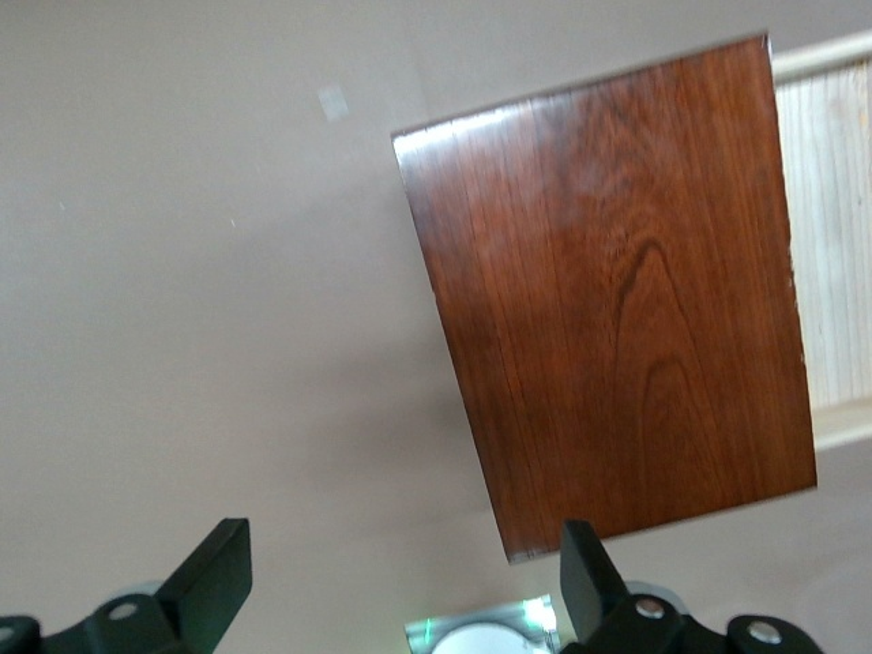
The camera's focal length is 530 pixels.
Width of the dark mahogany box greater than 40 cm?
no

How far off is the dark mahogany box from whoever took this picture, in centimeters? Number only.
38.0

